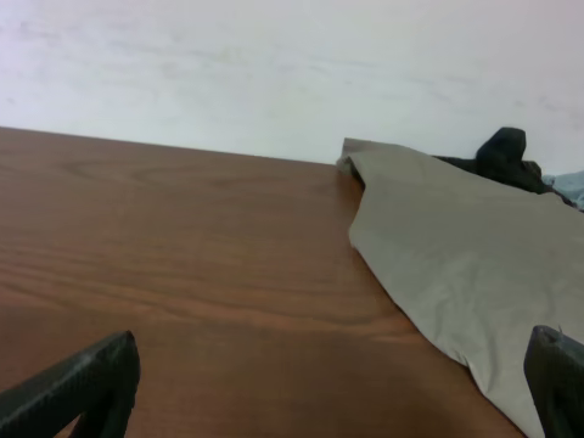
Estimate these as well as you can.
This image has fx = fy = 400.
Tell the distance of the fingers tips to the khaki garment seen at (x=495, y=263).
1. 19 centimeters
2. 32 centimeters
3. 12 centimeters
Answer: 2
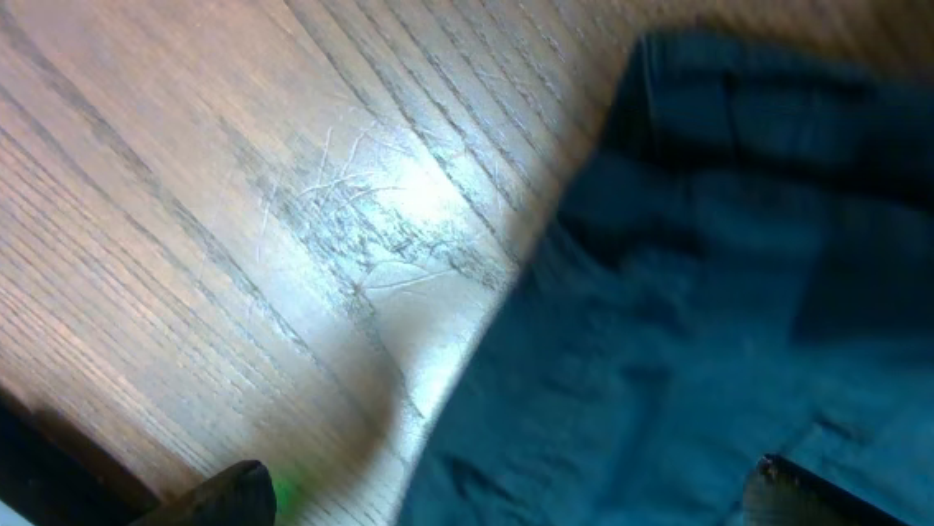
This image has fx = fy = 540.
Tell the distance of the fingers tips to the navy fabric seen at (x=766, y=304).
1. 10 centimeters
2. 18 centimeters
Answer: 1
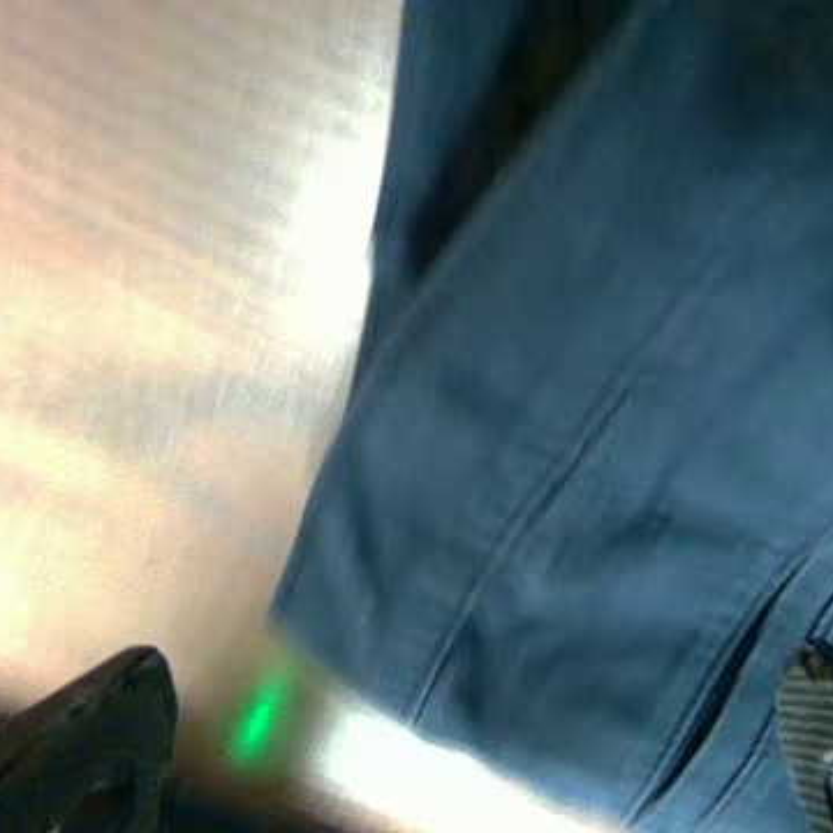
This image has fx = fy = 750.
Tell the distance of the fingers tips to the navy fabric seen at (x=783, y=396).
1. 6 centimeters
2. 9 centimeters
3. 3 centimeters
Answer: 2
